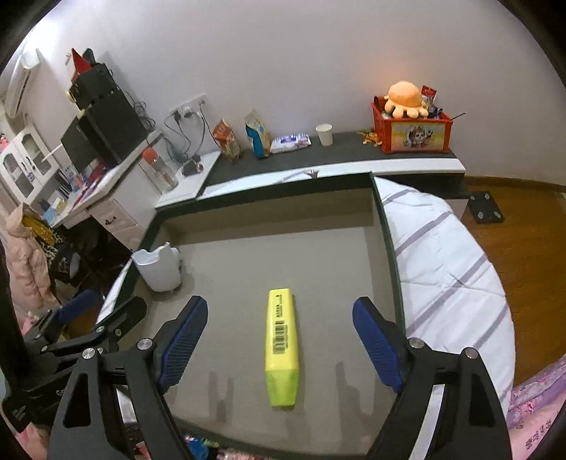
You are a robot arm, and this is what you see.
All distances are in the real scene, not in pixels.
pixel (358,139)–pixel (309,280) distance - 90.8 cm.
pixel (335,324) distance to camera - 17.3 cm.
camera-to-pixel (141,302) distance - 13.7 cm.
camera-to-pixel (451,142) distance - 83.0 cm.
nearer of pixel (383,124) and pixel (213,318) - Pixel (213,318).
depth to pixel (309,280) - 20.7 cm.
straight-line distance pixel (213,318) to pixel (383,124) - 86.2 cm.
